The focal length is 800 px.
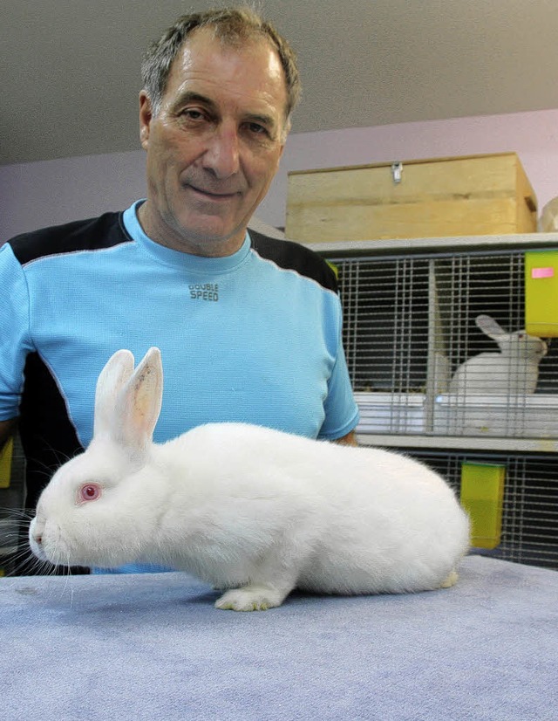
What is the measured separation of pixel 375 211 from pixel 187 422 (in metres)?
1.73

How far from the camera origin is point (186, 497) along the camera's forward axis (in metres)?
0.92

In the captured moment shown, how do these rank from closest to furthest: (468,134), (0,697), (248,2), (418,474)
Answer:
(0,697) → (418,474) → (248,2) → (468,134)

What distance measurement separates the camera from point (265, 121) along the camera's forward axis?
127 cm

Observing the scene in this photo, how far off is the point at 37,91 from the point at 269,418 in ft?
9.96

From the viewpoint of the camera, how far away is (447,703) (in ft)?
1.98

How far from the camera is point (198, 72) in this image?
122 centimetres

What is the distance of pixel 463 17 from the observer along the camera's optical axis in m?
2.96

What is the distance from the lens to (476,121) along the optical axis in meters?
3.74

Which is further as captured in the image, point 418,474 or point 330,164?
point 330,164

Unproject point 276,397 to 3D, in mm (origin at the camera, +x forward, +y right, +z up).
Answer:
(1356, -4, -63)

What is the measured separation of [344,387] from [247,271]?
316 millimetres

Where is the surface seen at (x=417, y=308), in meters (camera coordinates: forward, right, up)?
(2.91, 0.50, 0.19)

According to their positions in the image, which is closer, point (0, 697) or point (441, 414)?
point (0, 697)

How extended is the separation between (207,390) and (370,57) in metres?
2.42

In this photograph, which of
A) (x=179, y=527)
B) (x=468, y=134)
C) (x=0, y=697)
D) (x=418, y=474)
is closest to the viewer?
(x=0, y=697)

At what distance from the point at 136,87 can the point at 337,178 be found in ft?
4.57

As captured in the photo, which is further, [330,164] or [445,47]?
[330,164]

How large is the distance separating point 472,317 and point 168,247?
1756mm

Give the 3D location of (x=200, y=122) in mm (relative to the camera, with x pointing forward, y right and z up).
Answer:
(1257, -124, 375)

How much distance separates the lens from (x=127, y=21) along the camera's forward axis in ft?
10.5

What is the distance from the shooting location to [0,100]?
393 cm

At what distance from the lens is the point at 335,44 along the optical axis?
3225mm
